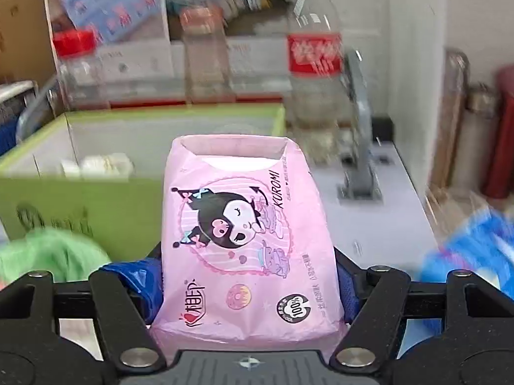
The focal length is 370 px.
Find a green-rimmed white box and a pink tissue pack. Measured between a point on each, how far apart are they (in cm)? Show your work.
Green-rimmed white box: pixel (29, 191), depth ≈ 29.1 cm
Pink tissue pack: pixel (249, 262), depth ≈ 10.8 cm
Gap across the image ≈ 19.9 cm
Depth gap = 29.1 - 10.8 = 18.3 cm
Total distance = √(gap across the image² + depth gap²) = √(19.9² + 18.3²) = 27.0 cm
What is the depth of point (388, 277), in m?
0.086
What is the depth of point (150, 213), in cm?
27.5
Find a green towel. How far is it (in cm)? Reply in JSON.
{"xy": [70, 255], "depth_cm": 23.9}
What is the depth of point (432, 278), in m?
0.217
